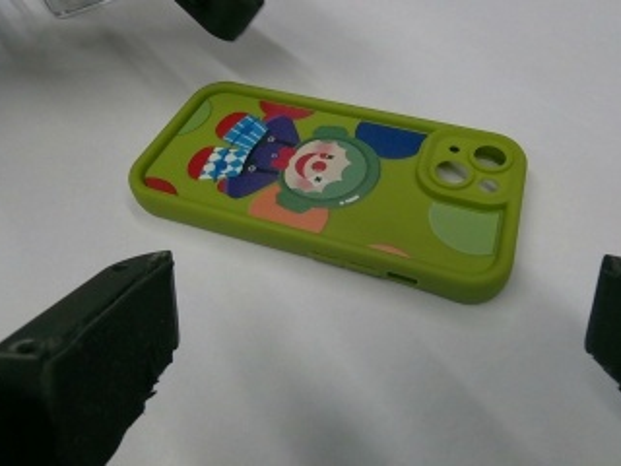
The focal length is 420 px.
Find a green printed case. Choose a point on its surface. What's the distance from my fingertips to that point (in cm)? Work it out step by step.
Where the fingertips would meet: at (372, 257), depth: about 11.2 cm
Green printed case: at (377, 191), depth: about 16.1 cm
Forward = object depth - fingertip depth = 16.1 - 11.2 = 4.9 cm
Right of the fingertips: about 0.6 cm
Down from the fingertips: about -2.2 cm
Straight-line distance = sqrt(forward^2 + right^2 + down^2) = sqrt(4.9^2 + 0.6^2 + (-2.2)^2) = 5.4 cm
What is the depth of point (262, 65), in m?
0.231
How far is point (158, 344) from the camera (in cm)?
7.8
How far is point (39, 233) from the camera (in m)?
0.170
